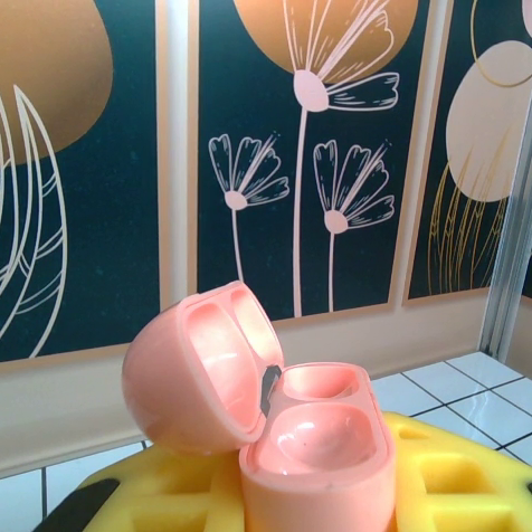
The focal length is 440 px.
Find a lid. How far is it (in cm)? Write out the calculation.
Position in the image: (203, 363)
Edges: (175, 306), (233, 450)
Apparent size = √((233 − 175)² + (450 − 306)²) = 155 px
Actual size ≈ 2.3 cm
Distance = focal length × actual size / apparent size = 440 × 2.3 / 155 = 6.5 cm
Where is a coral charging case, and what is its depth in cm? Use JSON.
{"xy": [209, 390], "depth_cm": 6.4}
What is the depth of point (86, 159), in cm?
43.2
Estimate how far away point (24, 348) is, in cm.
45.4
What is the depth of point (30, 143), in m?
0.406
